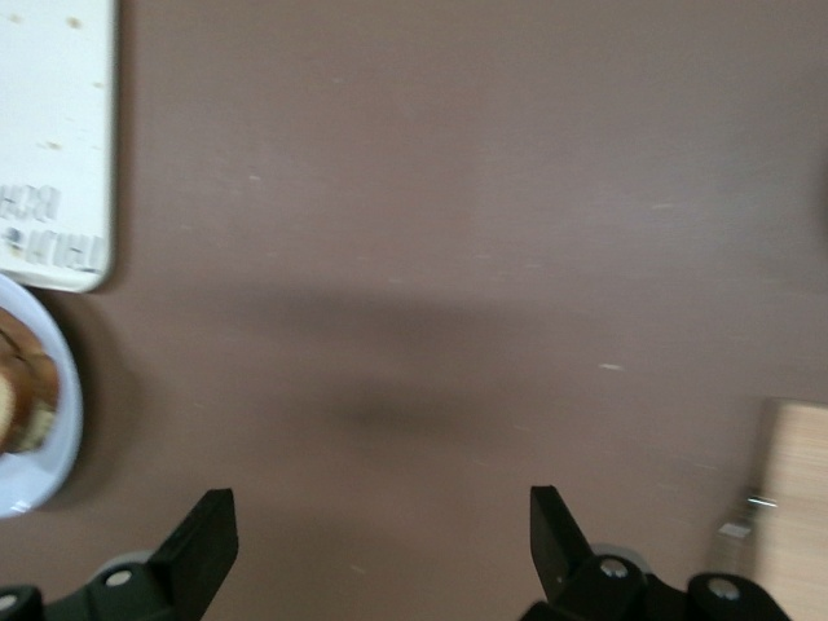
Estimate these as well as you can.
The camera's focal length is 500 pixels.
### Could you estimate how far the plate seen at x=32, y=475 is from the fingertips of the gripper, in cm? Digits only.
41.1

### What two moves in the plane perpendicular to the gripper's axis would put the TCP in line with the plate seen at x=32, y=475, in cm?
left 31.1, down 10.7

